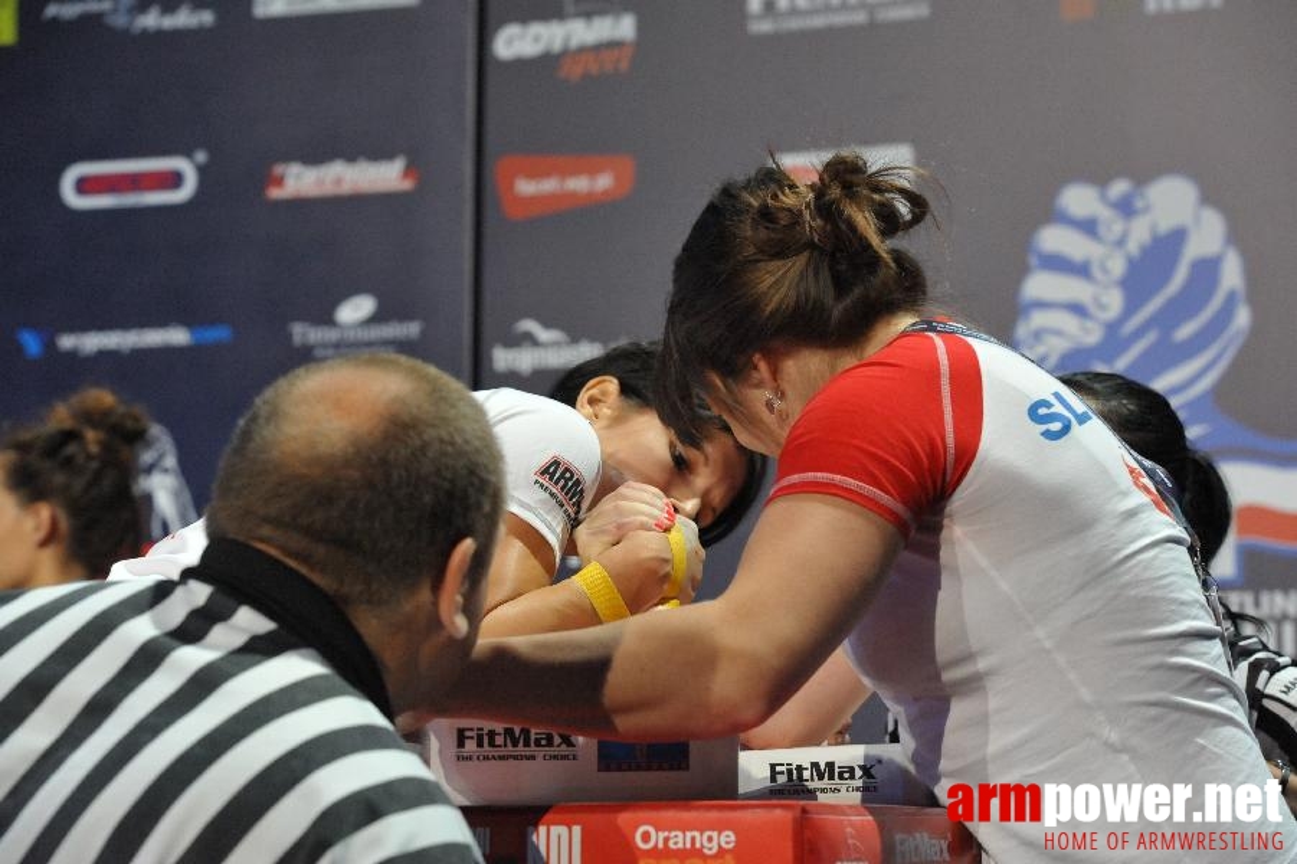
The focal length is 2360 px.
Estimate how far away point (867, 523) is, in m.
1.934
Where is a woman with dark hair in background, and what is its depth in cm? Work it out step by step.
Pixel: (585, 498)
Endpoints: (113, 573), (763, 464)
Size in pixels = sqrt((763 - 113)**2 + (573 - 464)**2) = 659 px
Actual size ~ 67.0 cm
Depth = focal length * actual size / size in pixels = 2360 * 67.0 / 659 = 239.9 cm
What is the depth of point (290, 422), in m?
1.662
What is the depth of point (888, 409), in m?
1.964
